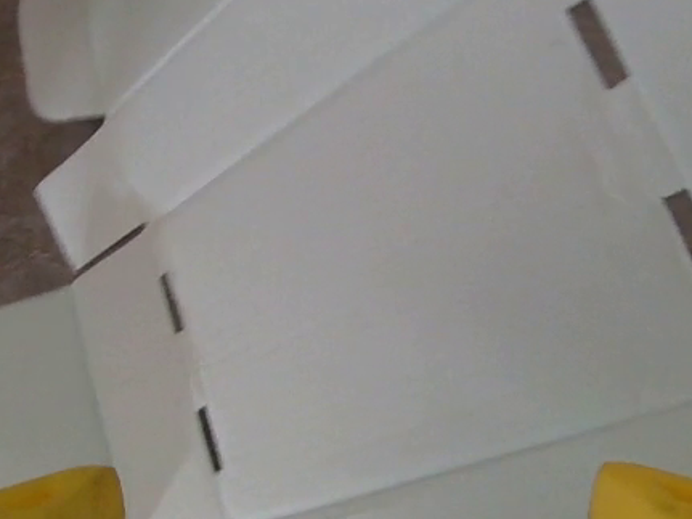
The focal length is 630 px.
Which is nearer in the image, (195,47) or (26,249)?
(195,47)

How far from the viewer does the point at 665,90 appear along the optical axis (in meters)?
0.12

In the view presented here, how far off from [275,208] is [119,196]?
7.3cm

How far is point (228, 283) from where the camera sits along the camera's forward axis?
190mm

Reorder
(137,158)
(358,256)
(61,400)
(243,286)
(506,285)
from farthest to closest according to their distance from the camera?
(61,400)
(137,158)
(243,286)
(358,256)
(506,285)

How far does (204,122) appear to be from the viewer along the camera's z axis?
19.6 cm

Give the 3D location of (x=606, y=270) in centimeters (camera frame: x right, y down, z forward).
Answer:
(5.3, 0.2, 12.8)

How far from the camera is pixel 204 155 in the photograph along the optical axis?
7.73 inches

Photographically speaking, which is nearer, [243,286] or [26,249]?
[243,286]

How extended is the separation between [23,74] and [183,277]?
130 mm

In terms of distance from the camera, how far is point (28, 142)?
0.26 meters

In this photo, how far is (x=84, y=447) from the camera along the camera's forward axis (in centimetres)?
23.2

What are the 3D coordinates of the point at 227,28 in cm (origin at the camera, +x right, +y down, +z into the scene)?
(-3.6, -7.1, 19.1)

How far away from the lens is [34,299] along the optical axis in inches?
9.97

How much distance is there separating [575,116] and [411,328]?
0.06 m

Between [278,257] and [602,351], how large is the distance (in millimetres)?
90

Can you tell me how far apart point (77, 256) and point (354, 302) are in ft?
0.41

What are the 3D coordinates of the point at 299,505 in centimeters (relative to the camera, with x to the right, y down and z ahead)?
(-1.3, 6.8, 17.4)

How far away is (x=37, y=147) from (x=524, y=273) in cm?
20.6

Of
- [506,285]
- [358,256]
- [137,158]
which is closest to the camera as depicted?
[506,285]

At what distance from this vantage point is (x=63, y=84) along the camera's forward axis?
242 mm

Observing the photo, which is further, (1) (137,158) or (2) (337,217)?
(1) (137,158)

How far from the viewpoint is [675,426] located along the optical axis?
0.12 meters
